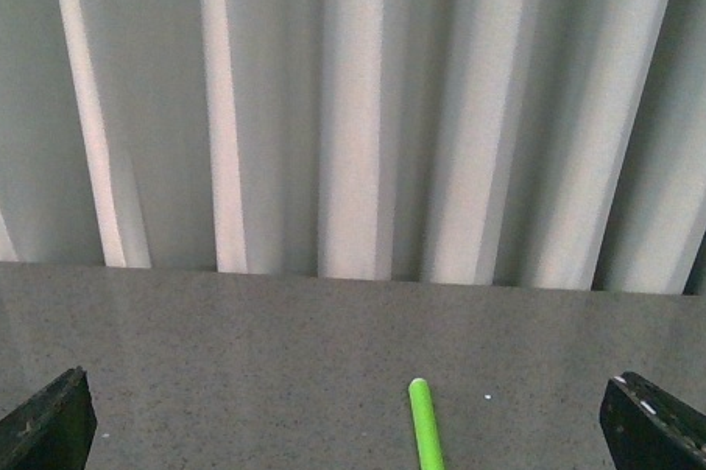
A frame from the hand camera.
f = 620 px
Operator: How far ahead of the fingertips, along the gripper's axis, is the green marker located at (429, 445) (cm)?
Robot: 22.6 cm.
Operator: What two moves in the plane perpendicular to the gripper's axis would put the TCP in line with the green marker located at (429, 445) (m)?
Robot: 0.090 m right, 0.260 m down.
